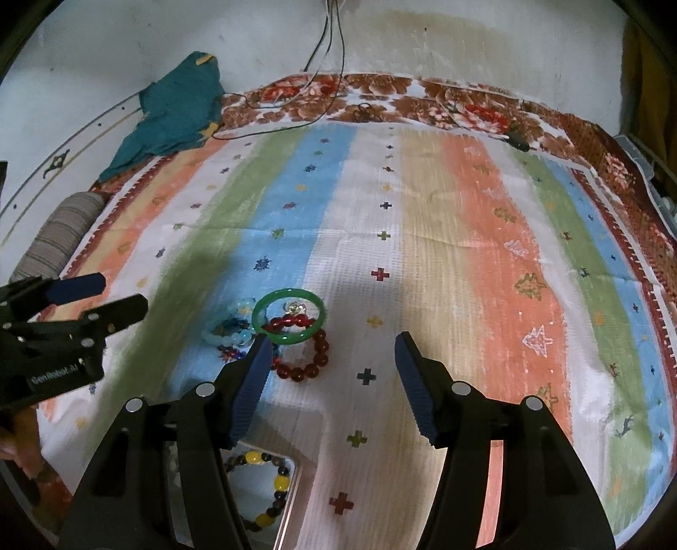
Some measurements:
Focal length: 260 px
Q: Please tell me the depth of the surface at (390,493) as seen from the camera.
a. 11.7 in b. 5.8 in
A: b. 5.8 in
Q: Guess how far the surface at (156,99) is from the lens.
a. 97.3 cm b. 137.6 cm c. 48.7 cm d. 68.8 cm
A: d. 68.8 cm
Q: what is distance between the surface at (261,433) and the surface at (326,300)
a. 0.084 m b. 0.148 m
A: b. 0.148 m
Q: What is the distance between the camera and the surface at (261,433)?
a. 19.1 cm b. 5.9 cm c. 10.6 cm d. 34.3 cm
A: a. 19.1 cm
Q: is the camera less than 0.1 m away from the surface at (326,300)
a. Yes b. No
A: b. No
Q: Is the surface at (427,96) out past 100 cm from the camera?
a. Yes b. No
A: b. No
